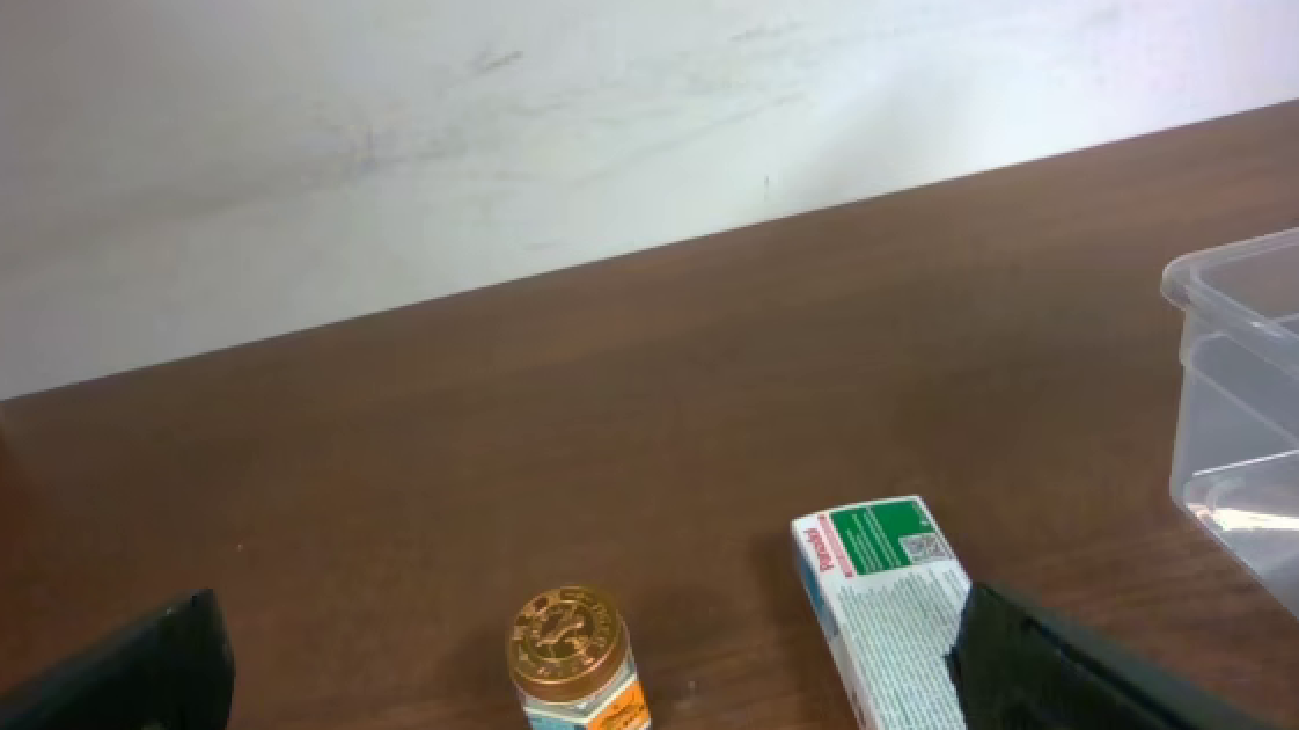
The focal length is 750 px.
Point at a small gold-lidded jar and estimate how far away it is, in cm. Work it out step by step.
Location: (575, 673)
Opposite edges: (519, 694), (633, 664)
Apparent size = √((633 − 519)² + (694 − 664)²) = 118 px
Physical size ≈ 3.8 cm
Depth = focal length × physical size ÷ apparent size = 750 × 3.8 ÷ 118 = 24.2 cm
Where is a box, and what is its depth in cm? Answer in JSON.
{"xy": [878, 564], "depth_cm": 26.7}
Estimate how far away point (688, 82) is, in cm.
57.1
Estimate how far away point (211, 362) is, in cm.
63.6
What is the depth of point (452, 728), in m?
0.283
